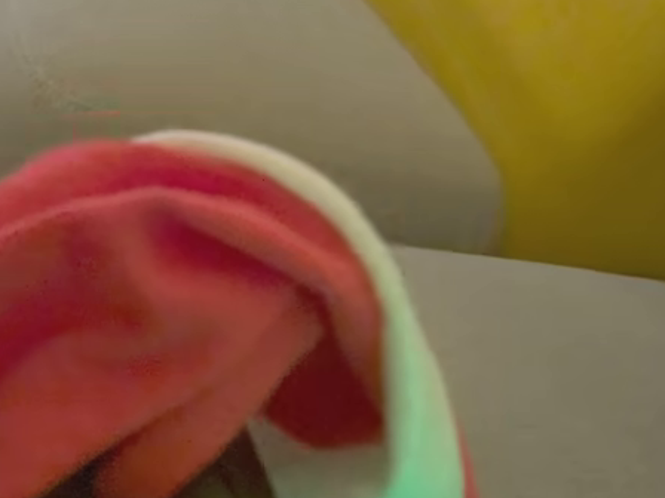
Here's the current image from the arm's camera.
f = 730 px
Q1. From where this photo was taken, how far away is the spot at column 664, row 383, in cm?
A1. roughly 60.4 cm

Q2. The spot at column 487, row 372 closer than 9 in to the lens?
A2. nope

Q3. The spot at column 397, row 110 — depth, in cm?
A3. roughly 76.4 cm

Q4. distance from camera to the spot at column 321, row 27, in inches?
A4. roughly 31.3 in

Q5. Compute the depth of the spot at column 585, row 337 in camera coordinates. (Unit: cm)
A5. roughly 59.5 cm

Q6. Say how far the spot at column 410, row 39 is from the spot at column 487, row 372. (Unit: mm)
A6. roughly 580 mm

